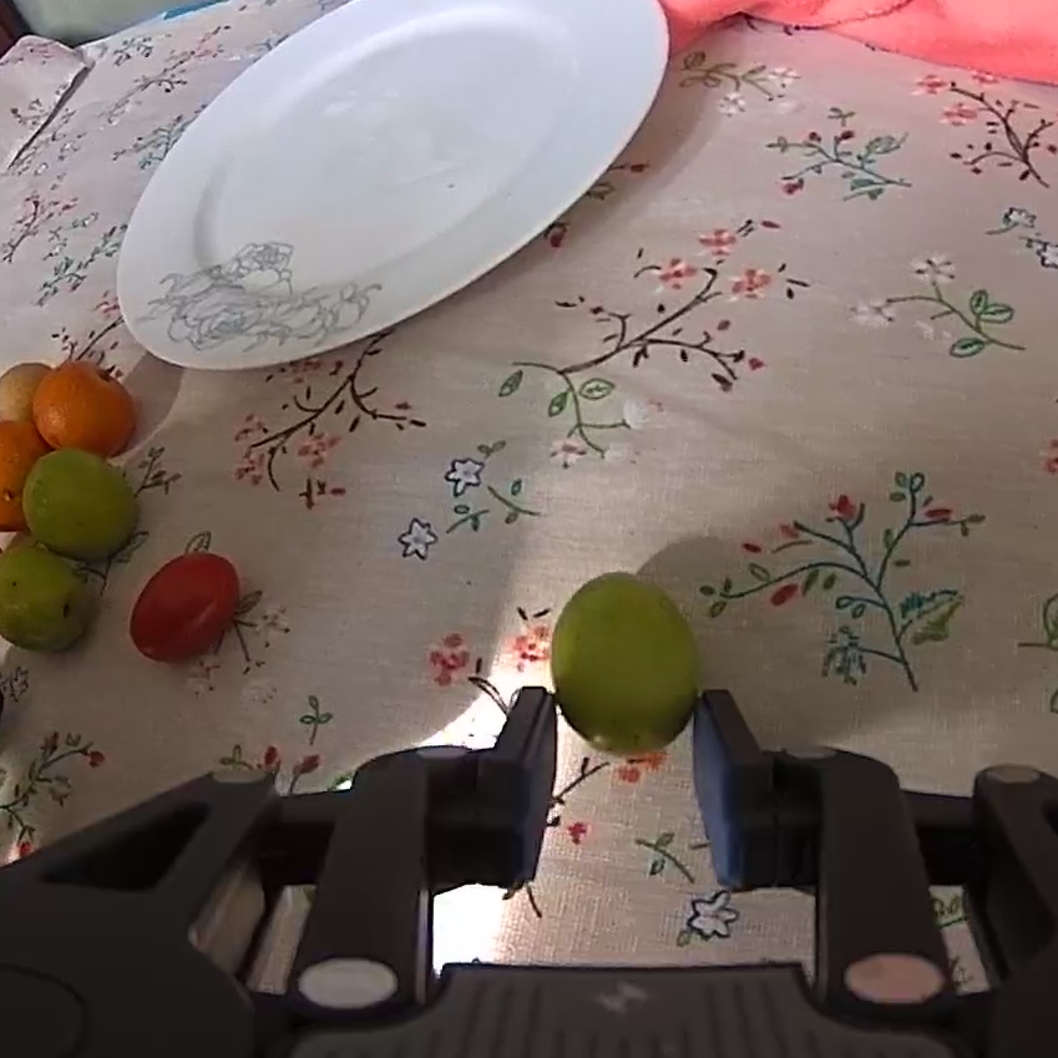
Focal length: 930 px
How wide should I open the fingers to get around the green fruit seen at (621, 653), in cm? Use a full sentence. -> Width-wise, the green fruit seen at (621, 653) comes in at 2.3 cm.
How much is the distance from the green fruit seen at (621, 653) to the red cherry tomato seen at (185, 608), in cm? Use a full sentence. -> Taking depth into account, the green fruit seen at (621, 653) and the red cherry tomato seen at (185, 608) are 11.5 cm apart.
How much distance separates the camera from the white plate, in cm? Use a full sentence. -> The white plate lies at roughly 28.9 cm from the camera.
